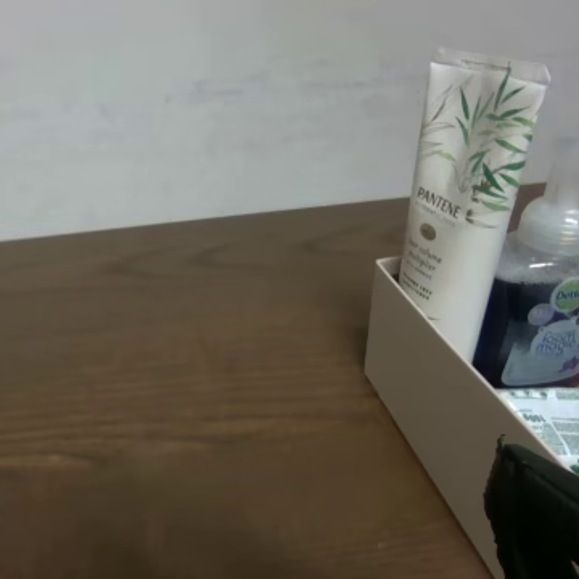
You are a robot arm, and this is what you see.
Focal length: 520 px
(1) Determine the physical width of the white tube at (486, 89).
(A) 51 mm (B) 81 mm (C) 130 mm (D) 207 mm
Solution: A
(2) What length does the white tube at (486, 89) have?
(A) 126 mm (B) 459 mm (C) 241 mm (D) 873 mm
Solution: A
